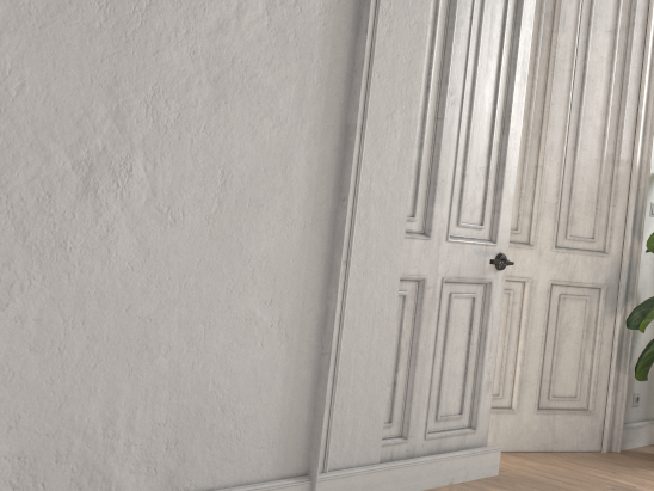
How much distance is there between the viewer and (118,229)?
333cm

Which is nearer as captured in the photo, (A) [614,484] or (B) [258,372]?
(B) [258,372]

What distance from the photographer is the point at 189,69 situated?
345 cm

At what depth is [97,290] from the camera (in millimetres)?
3299

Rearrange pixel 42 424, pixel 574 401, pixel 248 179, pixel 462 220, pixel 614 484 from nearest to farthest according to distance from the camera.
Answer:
pixel 42 424 → pixel 248 179 → pixel 462 220 → pixel 614 484 → pixel 574 401

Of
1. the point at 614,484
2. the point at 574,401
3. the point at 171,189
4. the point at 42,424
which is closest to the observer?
the point at 42,424

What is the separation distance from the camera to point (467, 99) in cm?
458

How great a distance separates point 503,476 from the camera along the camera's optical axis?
4901mm

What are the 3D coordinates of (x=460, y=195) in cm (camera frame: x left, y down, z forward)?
(-58, -22, 461)

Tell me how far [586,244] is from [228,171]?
2.62m

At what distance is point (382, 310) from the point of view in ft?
13.9

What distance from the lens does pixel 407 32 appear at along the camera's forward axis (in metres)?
4.19

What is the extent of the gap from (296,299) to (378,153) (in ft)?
2.23

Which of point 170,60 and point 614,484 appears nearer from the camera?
point 170,60

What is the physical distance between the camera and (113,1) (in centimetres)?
323

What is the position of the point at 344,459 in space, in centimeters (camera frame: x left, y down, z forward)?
(-7, 83, 418)

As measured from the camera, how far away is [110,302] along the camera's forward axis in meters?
3.34

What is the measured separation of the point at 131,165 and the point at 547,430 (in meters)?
3.07

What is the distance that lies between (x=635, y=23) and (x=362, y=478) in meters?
2.94

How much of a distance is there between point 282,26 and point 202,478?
1.57 m

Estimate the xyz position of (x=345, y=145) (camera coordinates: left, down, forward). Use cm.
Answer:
(-7, -38, 400)

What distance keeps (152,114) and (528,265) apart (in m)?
2.64

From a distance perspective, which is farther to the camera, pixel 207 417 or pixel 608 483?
pixel 608 483
